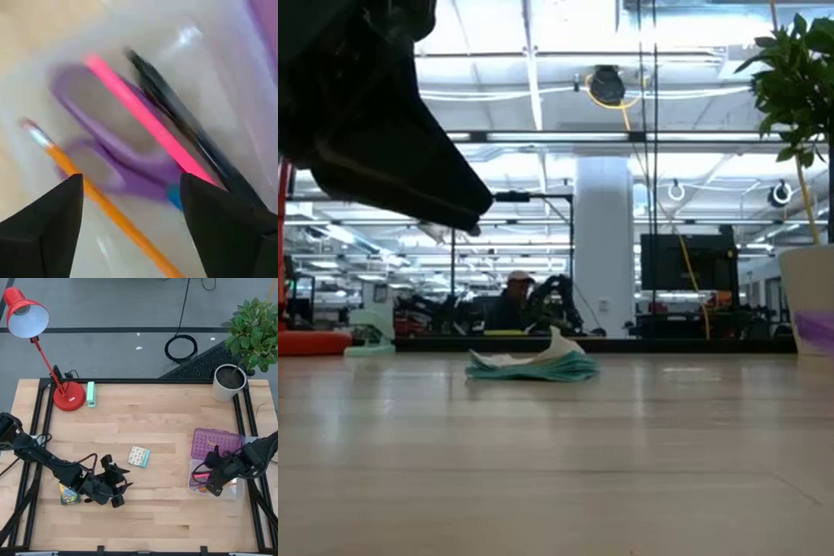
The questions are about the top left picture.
How big is the sideways gap from the hand to the shiny black pen @ <183, 127>, and which way? No need to be exact. Answer: In the left-right direction, the shiny black pen @ <183, 127> is displaced from the claw by 3 centimetres right.
How big is the sideways gap from the hand to the orange pencil @ <91, 196>, and which way? No need to be exact. Answer: In the left-right direction, the orange pencil @ <91, 196> is displaced from the claw by 2 centimetres left.
The smooth pink pencil @ <148, 124> is on the left or the right of the end effector? Answer: The smooth pink pencil @ <148, 124> is positioned to the gripper's right.
